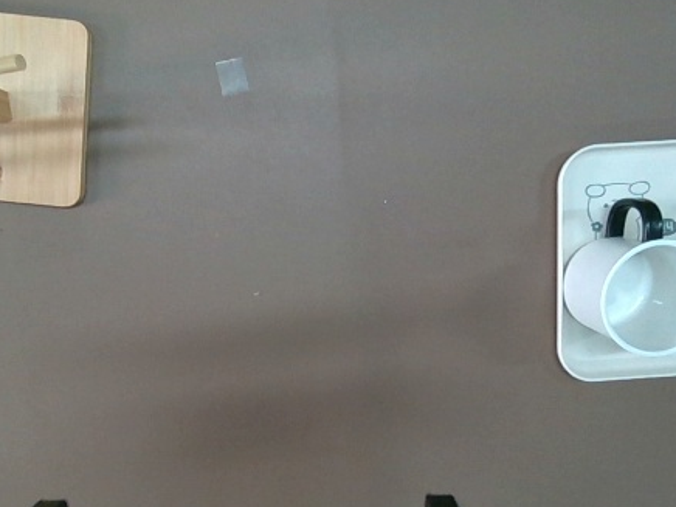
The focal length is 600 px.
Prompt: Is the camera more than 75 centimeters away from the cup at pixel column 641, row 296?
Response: No

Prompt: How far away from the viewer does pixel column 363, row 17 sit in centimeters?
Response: Approximately 53.7 centimeters

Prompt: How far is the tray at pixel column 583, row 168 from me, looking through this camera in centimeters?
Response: Approximately 56.6 centimeters

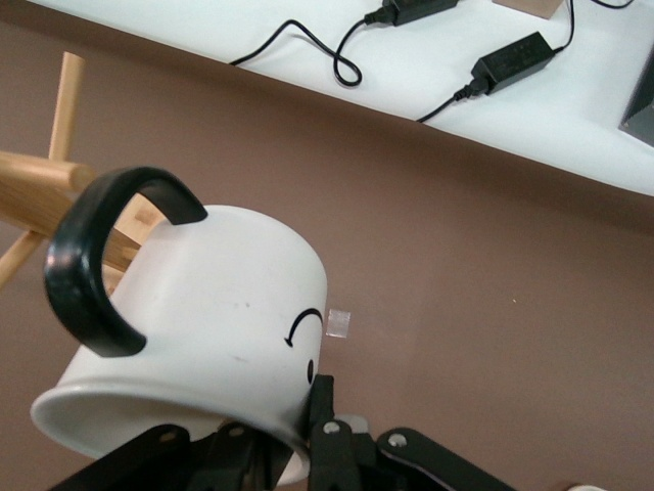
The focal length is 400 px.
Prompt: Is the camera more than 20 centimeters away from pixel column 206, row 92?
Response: Yes

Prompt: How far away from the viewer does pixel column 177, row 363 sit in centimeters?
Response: Approximately 11.7 centimeters

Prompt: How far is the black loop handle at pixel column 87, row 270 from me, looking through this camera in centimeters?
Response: Approximately 9.6 centimeters

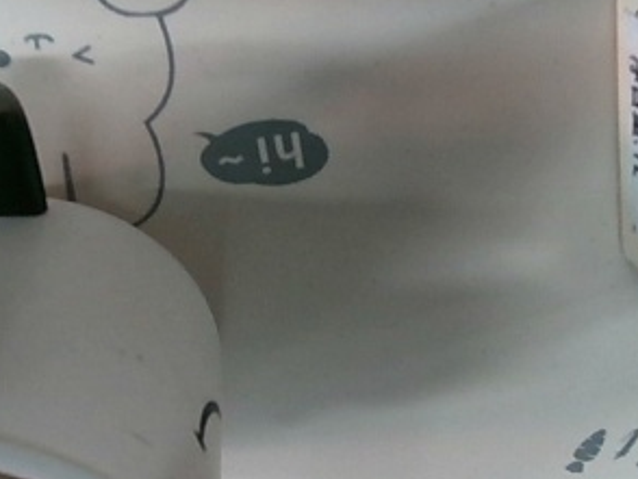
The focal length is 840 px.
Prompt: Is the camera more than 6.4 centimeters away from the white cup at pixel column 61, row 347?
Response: Yes

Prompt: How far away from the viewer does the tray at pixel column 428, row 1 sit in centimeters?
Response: Approximately 17.4 centimeters

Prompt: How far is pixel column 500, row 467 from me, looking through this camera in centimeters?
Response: Approximately 24.3 centimeters

